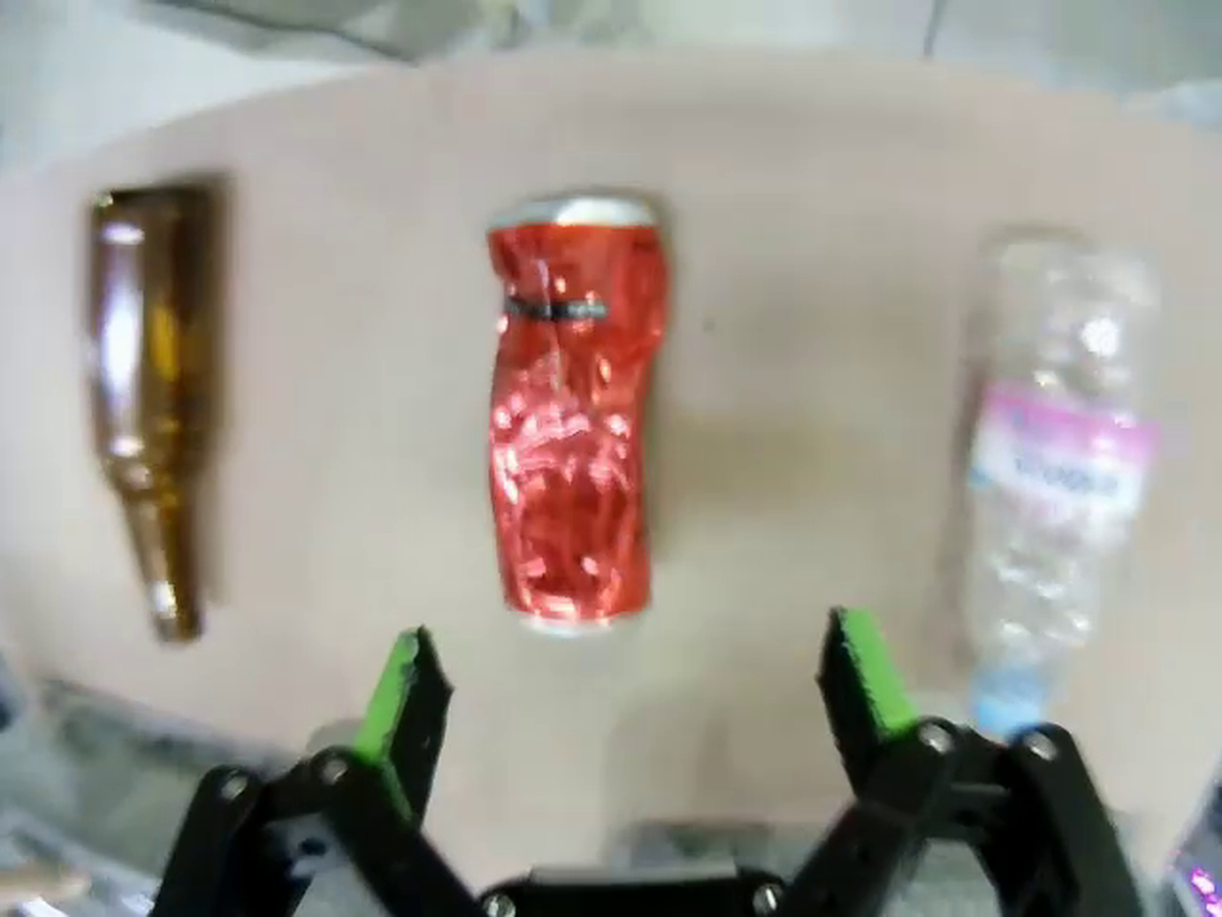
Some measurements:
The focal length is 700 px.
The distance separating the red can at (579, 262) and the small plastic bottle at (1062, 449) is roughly fifteen centimetres.
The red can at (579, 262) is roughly four centimetres across.
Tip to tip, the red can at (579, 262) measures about thirteen centimetres.
